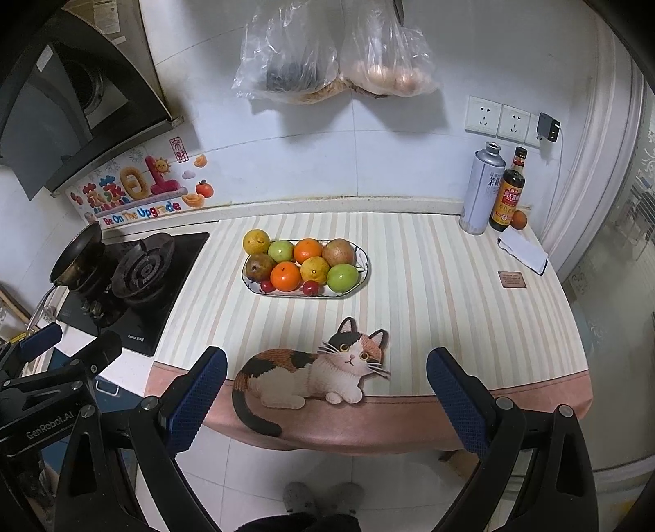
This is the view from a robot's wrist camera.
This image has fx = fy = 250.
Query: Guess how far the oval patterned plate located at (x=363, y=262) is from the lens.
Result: The depth is 53.5 cm.
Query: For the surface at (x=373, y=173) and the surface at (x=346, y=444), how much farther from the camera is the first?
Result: The surface at (x=373, y=173) is farther by 25.2 cm.
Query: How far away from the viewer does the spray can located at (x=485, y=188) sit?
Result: Its depth is about 47.8 cm.
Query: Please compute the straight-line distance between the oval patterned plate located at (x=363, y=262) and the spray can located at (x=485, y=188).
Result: Straight line: 34.5 cm.
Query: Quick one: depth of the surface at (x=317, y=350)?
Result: That's 44.9 cm.
